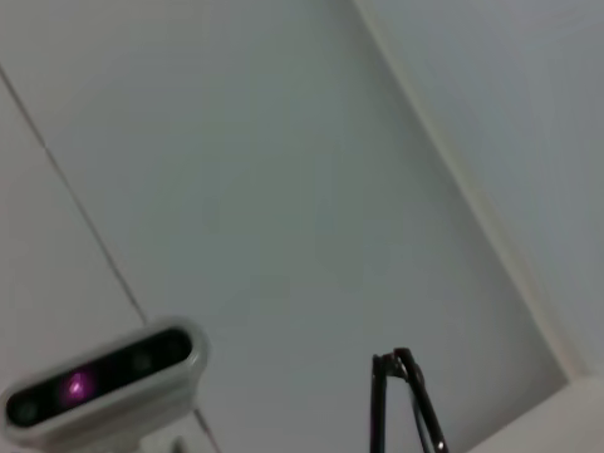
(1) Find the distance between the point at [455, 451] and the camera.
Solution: Somewhere near 81.7 cm.
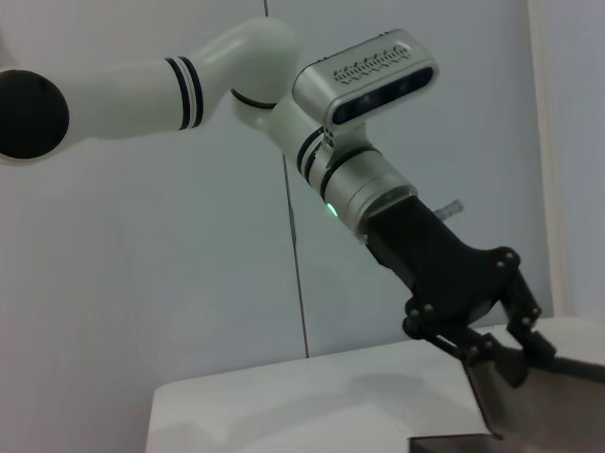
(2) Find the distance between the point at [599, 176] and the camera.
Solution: Somewhere near 80.7 cm.
